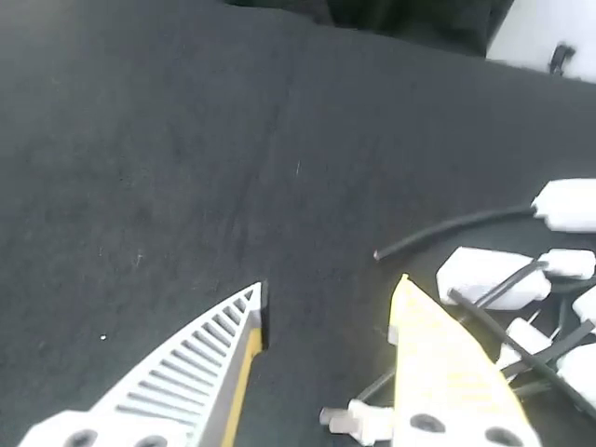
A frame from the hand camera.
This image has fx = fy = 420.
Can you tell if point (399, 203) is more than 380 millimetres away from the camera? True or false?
false
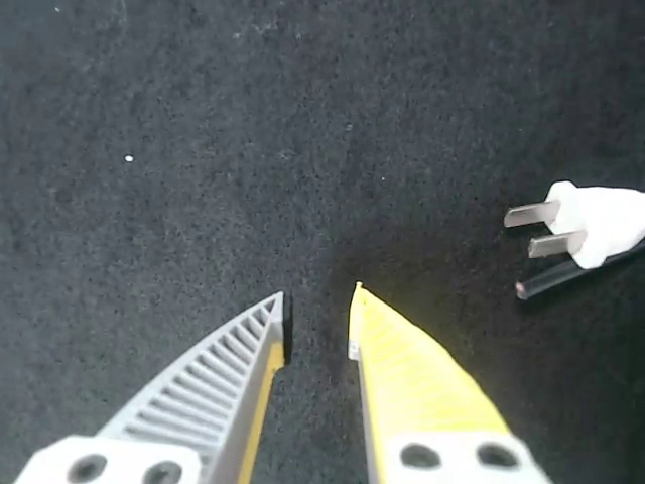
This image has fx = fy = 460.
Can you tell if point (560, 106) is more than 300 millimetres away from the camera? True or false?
false
